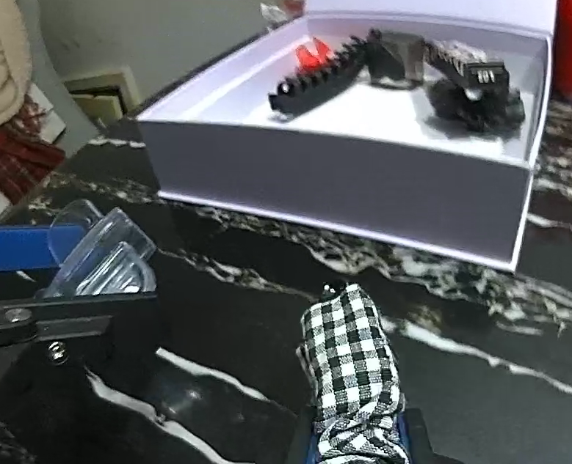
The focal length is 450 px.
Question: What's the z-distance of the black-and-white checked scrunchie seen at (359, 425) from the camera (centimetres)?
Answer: The depth is 9.2 centimetres.

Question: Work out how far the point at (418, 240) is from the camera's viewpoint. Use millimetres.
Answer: Roughly 218 millimetres from the viewpoint.

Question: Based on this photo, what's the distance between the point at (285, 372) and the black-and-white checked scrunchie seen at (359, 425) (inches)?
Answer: Around 3.6 inches.

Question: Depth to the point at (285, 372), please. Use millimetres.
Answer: Approximately 179 millimetres.

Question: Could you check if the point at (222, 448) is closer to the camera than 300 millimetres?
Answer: yes

